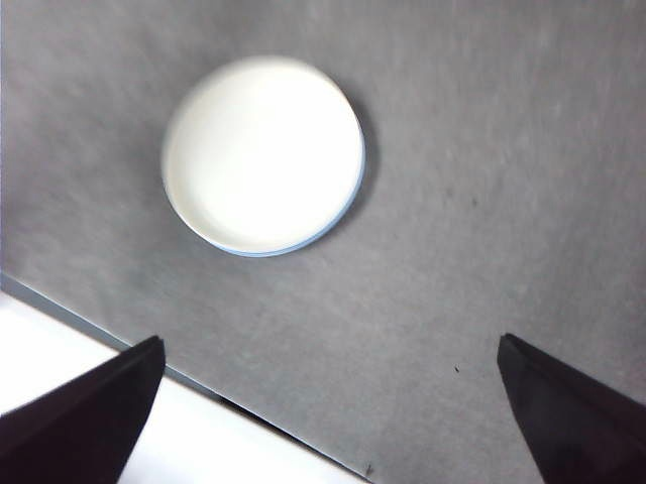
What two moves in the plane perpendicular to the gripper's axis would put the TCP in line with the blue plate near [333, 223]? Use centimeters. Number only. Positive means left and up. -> (-0.2, -6.8)
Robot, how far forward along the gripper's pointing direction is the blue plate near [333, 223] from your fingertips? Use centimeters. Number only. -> 30.3
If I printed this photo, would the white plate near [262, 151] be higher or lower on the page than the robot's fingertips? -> higher
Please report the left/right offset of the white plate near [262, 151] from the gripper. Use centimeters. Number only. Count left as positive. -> 7.3
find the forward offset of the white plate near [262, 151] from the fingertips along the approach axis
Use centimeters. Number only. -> 38.1
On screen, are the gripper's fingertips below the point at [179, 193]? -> yes
